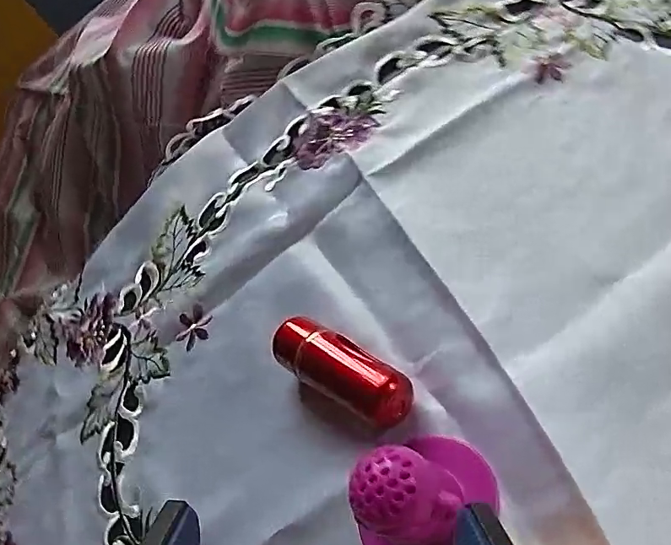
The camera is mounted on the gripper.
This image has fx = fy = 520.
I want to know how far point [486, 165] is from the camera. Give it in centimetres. Around 25.5 centimetres.
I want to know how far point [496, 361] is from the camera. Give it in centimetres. Around 19.6 centimetres.
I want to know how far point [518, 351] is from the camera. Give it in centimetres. Around 19.3 centimetres.
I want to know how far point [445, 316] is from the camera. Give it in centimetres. Around 21.9 centimetres.
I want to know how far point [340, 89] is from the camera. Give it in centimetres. Around 35.8 centimetres.
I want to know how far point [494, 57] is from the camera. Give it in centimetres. Around 30.2 centimetres.
